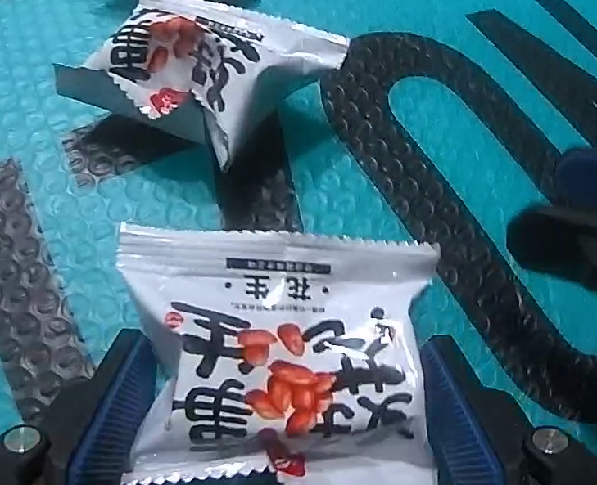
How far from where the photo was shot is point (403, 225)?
0.15m

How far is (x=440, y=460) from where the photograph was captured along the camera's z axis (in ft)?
0.34

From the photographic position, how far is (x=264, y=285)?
112mm

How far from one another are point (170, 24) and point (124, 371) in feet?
0.30

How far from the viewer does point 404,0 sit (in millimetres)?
207

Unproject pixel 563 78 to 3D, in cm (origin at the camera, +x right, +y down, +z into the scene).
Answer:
(12.4, -7.4, 20.3)

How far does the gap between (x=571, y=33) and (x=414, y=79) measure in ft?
0.38

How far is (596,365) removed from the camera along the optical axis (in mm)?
138

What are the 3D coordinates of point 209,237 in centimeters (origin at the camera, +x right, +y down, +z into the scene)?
(-2.0, -0.1, 11.4)

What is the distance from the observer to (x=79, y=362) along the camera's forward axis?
11.9cm

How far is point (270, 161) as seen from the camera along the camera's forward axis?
155 mm

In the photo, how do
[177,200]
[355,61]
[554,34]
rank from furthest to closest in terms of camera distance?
[554,34], [355,61], [177,200]

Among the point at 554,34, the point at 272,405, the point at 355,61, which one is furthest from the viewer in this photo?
the point at 554,34

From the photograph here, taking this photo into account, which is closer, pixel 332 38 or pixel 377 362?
pixel 377 362

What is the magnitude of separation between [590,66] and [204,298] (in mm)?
222

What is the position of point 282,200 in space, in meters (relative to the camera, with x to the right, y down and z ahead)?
(-0.005, -0.012, 0.150)

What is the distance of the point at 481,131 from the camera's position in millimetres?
177

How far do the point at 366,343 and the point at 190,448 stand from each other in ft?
0.14

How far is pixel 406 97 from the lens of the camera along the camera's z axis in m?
0.18

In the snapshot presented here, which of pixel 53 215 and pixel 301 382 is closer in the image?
pixel 301 382

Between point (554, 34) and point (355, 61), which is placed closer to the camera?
point (355, 61)

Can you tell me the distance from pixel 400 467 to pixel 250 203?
8.5 centimetres

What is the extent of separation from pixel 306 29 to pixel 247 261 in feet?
0.26
